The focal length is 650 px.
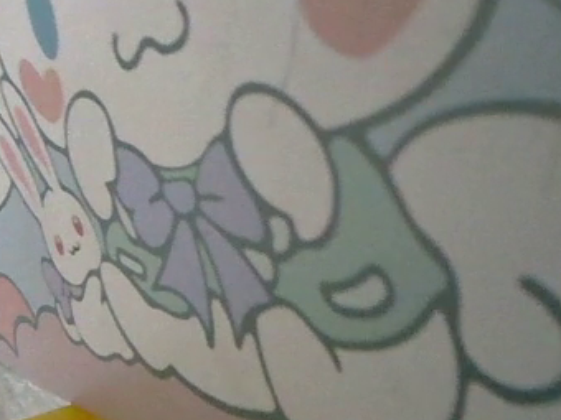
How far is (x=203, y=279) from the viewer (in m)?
0.063

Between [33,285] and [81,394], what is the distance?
0.054 feet

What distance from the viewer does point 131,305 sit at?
7.3 cm

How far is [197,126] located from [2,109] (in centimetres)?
3.3

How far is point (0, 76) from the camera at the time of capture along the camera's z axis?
2.97 inches

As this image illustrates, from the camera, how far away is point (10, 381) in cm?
41.8

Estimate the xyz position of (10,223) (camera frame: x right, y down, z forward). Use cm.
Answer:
(-3.4, 0.2, 8.5)

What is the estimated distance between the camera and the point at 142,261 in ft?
0.223

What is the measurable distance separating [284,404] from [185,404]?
17mm

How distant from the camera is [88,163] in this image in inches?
2.71

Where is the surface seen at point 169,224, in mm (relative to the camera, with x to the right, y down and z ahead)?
(-11, 1, 63)

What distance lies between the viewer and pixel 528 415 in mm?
44

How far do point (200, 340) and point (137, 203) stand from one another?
1.5cm

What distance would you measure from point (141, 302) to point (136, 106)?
2.2 cm

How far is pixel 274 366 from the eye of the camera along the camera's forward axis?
0.197ft

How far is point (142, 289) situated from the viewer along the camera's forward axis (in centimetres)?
7.0

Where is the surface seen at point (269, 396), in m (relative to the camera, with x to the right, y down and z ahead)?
(-0.001, 0.018, 0.062)
